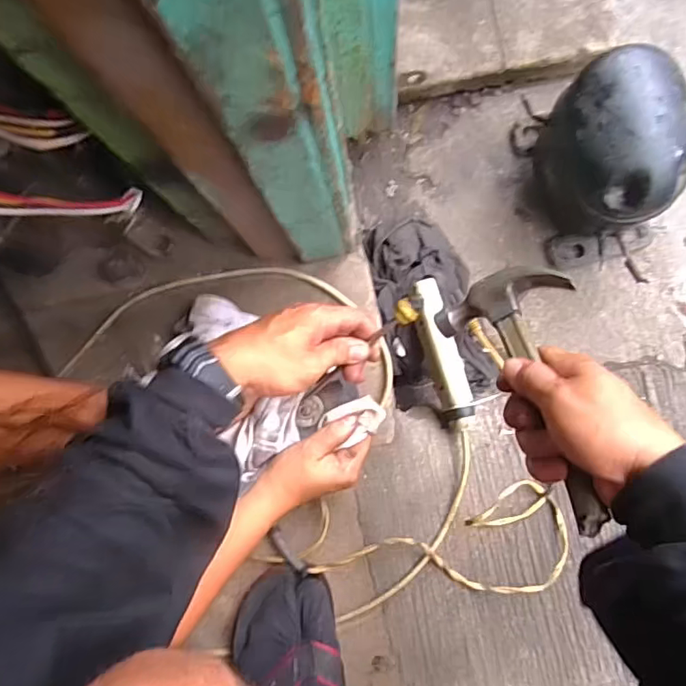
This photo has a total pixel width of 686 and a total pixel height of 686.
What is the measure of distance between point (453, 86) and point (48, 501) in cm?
63.9

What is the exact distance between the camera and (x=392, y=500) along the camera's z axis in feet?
1.87

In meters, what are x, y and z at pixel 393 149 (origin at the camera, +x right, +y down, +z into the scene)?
(0.070, -0.255, 0.701)

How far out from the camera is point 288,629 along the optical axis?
518 mm

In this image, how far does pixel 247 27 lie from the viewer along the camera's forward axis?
22.0cm

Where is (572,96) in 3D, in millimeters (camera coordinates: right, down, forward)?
(244, -258, 544)

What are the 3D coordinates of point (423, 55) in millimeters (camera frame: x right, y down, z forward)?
(104, -361, 670)

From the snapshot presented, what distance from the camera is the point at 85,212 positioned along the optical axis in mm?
431

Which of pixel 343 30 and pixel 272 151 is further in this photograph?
pixel 343 30

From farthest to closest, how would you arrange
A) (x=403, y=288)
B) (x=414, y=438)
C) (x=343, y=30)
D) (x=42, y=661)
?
1. (x=403, y=288)
2. (x=414, y=438)
3. (x=343, y=30)
4. (x=42, y=661)

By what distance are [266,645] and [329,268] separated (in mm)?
403

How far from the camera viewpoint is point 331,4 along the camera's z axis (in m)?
0.43

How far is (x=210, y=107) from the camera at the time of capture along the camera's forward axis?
274 millimetres

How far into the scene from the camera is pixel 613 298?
26.54 inches

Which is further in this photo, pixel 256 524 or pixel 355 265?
pixel 355 265

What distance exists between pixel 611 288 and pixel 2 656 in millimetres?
705

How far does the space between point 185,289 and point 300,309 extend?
23.5 cm

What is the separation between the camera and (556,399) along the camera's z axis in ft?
1.03

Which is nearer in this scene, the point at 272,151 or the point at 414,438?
the point at 272,151

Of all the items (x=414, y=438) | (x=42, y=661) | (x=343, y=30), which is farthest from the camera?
(x=414, y=438)

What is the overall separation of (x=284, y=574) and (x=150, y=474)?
0.838 feet

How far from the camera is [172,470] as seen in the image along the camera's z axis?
0.35 m

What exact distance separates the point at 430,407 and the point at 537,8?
1.745 ft
